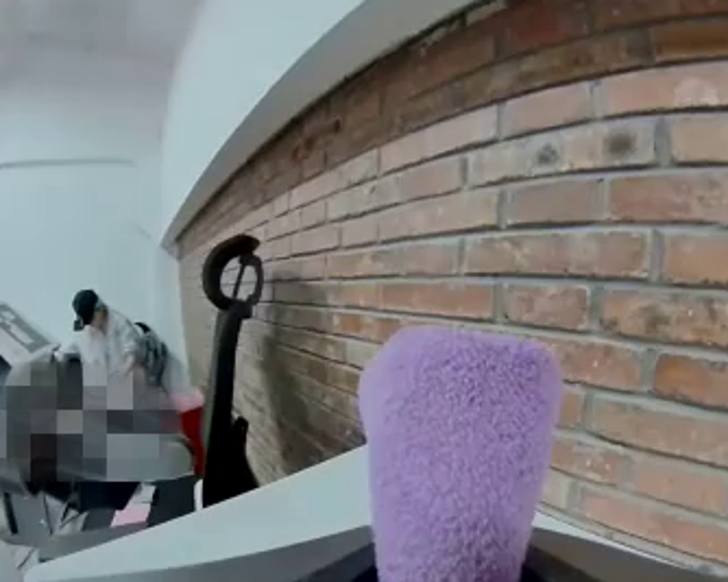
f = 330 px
**Report the point-to-point distance between the surface at <434, 517> and the surface at <489, 382>. I need it in m. Answer in JSON.**
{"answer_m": 0.030}

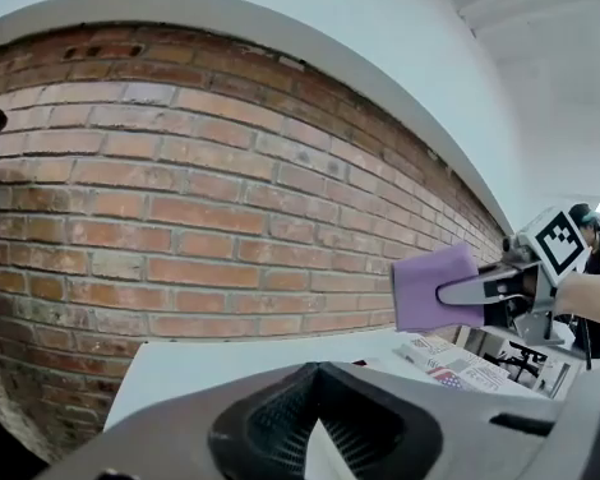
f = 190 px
**Report the point-to-point distance between the surface at <400, 198> and the surface at <204, 372>. I need it in m. Answer in JSON.**
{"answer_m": 0.708}

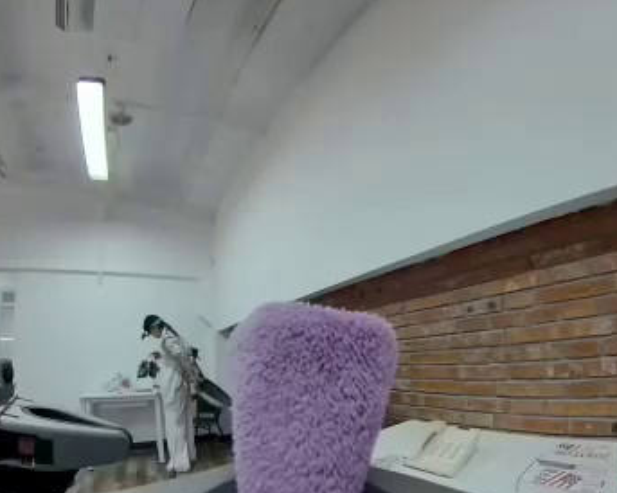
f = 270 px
**Report the point-to-point distance between the surface at <166, 173> and the surface at <540, 288>. I need it in m. Answer in JSON.**
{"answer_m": 3.396}

